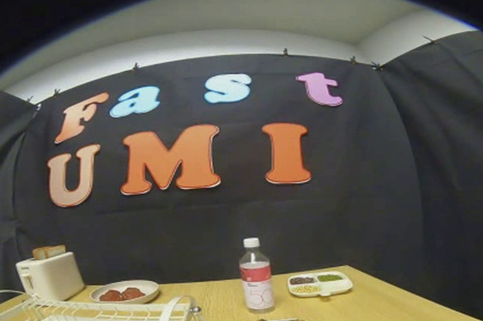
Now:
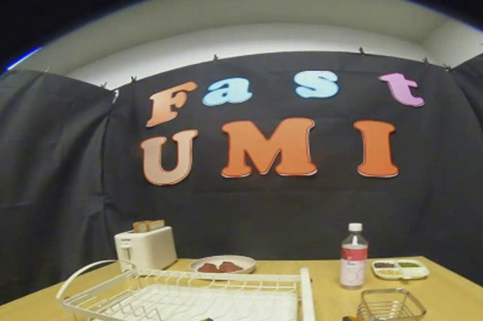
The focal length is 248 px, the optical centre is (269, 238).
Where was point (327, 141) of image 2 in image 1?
[233, 148]
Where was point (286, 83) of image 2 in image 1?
[196, 89]
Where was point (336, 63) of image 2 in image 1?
[253, 66]
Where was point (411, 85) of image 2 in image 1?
[330, 84]
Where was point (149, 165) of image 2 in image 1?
[54, 185]
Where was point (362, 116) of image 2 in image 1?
[272, 119]
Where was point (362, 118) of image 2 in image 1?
[272, 121]
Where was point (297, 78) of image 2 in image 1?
[208, 83]
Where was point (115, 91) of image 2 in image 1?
[38, 106]
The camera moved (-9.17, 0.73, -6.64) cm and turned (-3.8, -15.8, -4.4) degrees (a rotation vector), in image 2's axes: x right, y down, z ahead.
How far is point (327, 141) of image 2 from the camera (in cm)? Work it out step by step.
Match in image 1: (233, 148)
Lens distortion: too large to triangulate
Depth by eye ~ 80.8 cm
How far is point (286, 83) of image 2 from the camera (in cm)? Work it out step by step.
Match in image 1: (196, 89)
Lens distortion: too large to triangulate
Depth by eye ~ 79.0 cm
